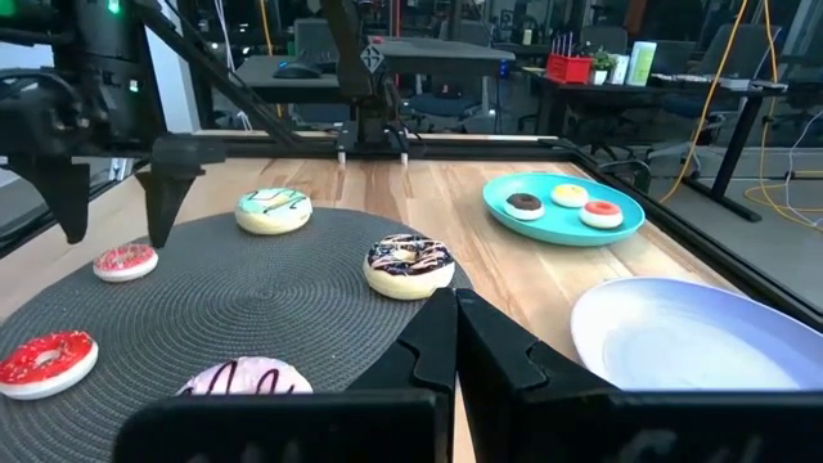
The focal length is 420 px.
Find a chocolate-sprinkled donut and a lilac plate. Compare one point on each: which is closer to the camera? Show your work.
Chocolate-sprinkled donut: at (410, 263), depth ≈ 38.0 cm
Lilac plate: at (707, 341), depth ≈ 34.2 cm
Comparison: 34.2 < 38.0
Closer to the camera: lilac plate
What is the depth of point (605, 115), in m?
3.090
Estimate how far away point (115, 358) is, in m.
0.303
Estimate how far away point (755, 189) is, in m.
2.956
